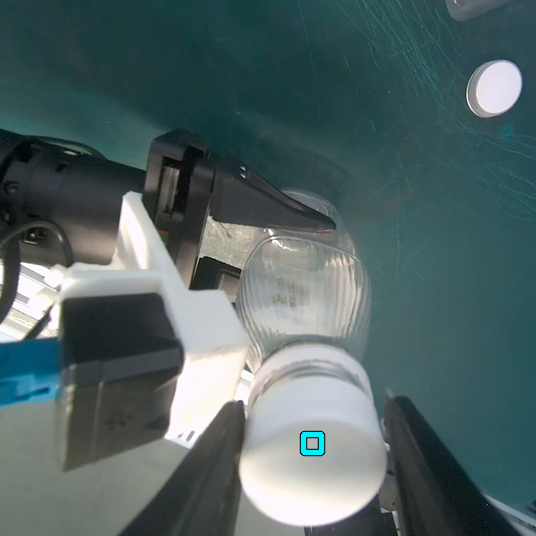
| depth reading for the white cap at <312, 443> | 78 mm |
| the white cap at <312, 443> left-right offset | 5 mm to the left |
